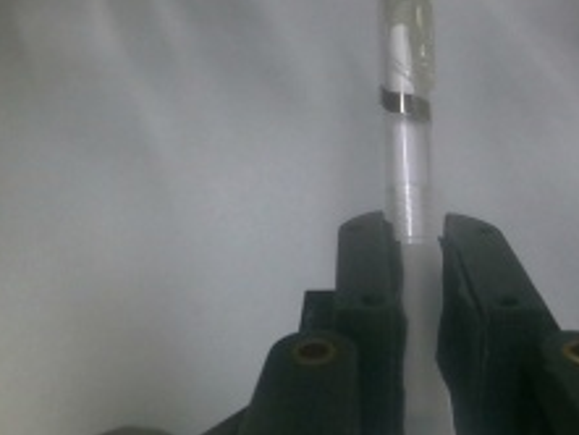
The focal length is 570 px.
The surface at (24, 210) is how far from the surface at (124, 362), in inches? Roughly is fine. about 3 in
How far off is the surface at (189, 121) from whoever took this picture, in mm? about 219 mm
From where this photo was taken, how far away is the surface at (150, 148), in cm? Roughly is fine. about 22 cm
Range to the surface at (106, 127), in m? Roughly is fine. about 0.23 m
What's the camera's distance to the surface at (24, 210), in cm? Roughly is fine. about 22 cm
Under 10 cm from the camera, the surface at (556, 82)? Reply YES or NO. NO
